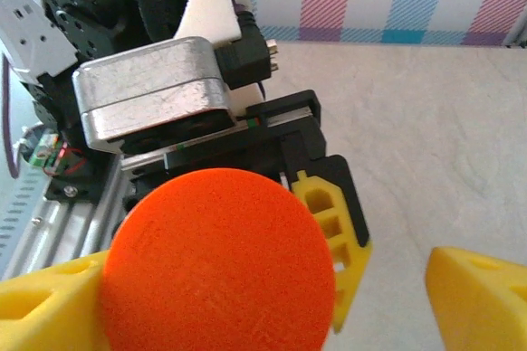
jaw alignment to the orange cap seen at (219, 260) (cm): left: 1.3, up: 1.6
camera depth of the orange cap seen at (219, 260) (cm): 7.4
